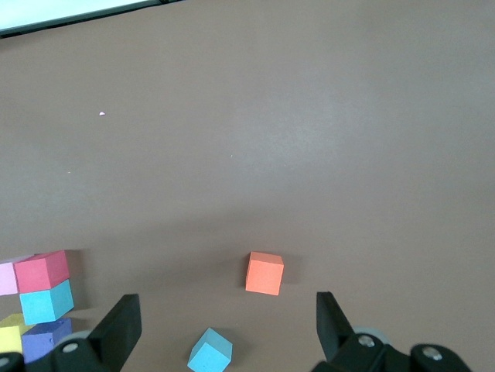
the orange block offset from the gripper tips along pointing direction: 37.2 centimetres.
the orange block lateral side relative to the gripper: Right.
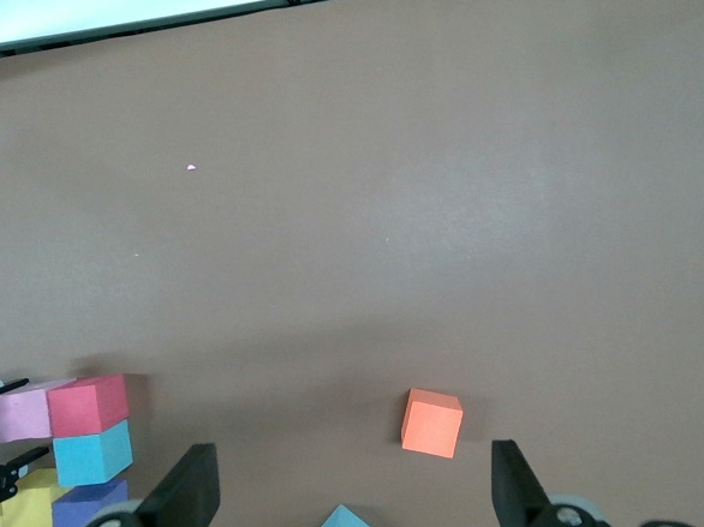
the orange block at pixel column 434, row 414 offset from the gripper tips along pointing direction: 37.2 centimetres.
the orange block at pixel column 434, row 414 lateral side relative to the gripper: Right.
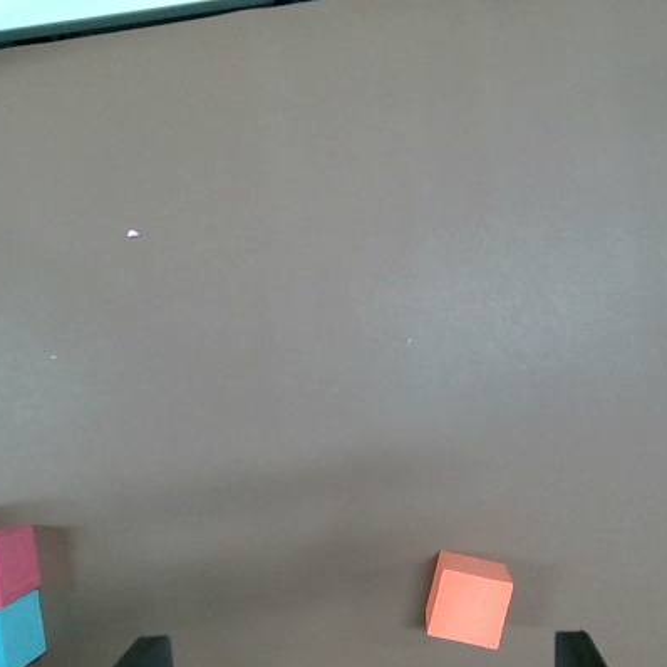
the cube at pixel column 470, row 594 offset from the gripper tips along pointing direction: 36.8 centimetres.
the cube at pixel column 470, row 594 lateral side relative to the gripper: Right.
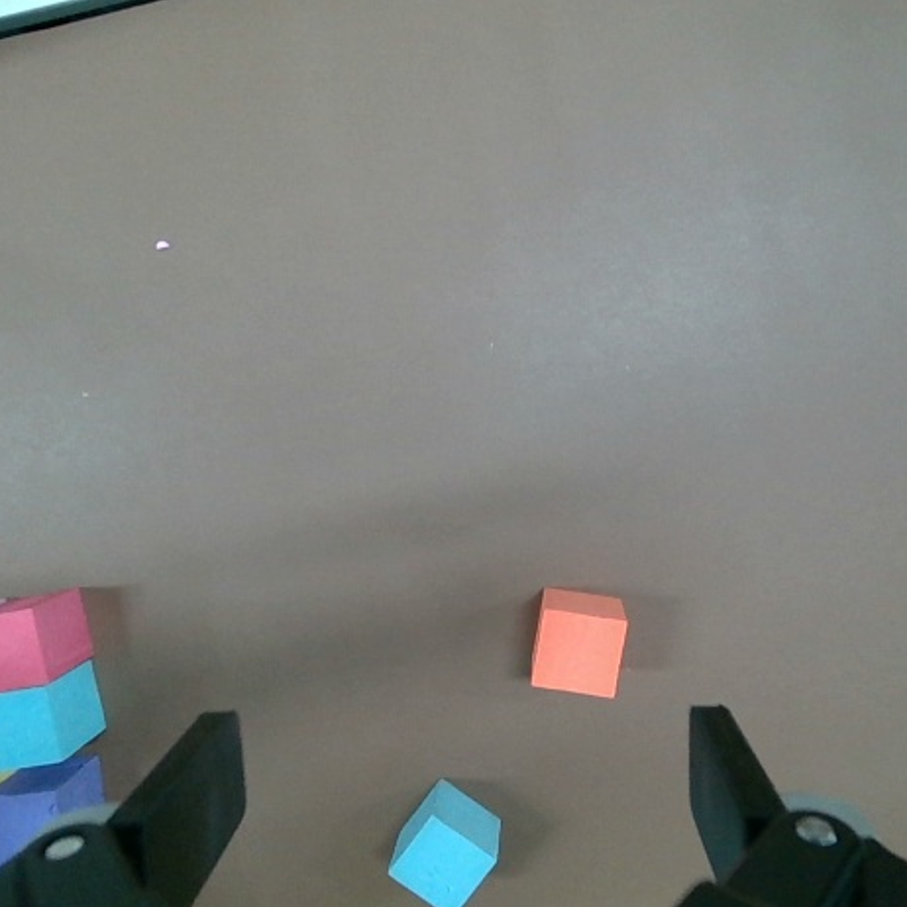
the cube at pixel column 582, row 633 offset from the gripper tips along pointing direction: 37.4 centimetres.
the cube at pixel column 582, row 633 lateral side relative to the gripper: Right.
